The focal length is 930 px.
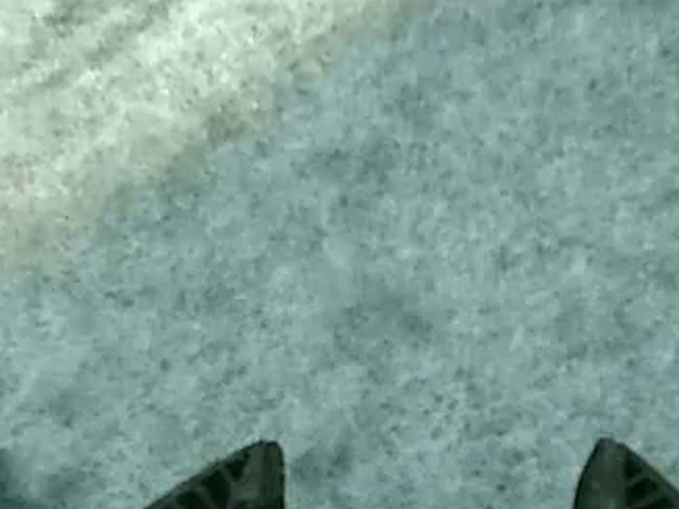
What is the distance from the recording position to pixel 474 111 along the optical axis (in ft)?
0.449

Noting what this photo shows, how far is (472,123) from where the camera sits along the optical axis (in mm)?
137

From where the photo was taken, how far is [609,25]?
0.445 feet

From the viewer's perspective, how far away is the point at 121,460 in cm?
13.8

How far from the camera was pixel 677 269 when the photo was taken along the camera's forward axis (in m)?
0.131

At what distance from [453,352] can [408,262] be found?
0.015 metres

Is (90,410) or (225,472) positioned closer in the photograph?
(225,472)

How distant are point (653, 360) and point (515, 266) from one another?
0.076ft

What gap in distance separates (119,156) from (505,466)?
0.073m

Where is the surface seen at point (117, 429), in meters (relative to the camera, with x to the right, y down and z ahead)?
(-0.033, 0.026, 0.138)

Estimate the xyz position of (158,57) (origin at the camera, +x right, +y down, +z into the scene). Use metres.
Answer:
(-0.027, -0.030, 0.144)

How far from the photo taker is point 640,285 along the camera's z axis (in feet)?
0.430

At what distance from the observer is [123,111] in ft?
0.471

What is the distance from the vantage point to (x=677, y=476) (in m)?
0.128

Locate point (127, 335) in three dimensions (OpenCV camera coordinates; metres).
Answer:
(-0.032, 0.012, 0.140)

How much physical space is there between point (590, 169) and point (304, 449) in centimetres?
5.8

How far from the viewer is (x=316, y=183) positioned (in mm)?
138

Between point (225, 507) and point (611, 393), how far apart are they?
57 millimetres

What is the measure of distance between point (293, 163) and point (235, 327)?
26mm
